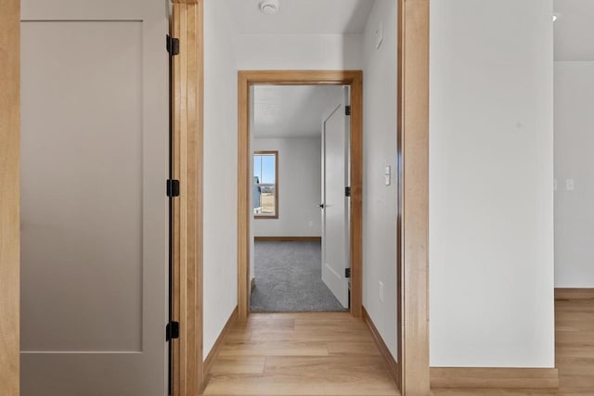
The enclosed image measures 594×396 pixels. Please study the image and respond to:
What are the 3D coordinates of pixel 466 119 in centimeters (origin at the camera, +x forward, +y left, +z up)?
(165, -88, 41)

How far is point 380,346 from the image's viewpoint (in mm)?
2047

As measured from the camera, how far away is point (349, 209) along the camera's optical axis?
9.03ft

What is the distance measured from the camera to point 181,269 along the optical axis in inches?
60.9

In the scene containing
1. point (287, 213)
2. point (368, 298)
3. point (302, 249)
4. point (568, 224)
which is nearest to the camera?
point (368, 298)

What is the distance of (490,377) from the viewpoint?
1.64m

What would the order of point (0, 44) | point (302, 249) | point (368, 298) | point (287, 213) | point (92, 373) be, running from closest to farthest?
point (0, 44) → point (92, 373) → point (368, 298) → point (302, 249) → point (287, 213)

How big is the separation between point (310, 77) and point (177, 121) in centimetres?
146

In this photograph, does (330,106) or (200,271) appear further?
(330,106)

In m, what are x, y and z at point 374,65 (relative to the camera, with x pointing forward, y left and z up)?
(2.24, -0.54, 0.93)

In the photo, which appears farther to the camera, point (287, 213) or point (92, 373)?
point (287, 213)

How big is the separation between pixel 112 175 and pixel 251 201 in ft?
4.99

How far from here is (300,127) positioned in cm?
634

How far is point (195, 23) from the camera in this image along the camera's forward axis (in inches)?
61.2

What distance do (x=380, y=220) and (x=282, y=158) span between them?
5537mm

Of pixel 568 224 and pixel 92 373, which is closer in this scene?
pixel 92 373

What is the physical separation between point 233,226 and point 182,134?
3.60ft

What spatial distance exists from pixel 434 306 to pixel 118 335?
1584 millimetres

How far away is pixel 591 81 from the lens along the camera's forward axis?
3150 mm

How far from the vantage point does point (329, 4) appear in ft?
7.43

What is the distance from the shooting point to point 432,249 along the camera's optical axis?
5.39 feet

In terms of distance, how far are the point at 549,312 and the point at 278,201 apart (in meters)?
6.12

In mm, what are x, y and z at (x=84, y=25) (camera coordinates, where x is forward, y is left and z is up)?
(1542, 1027, 836)
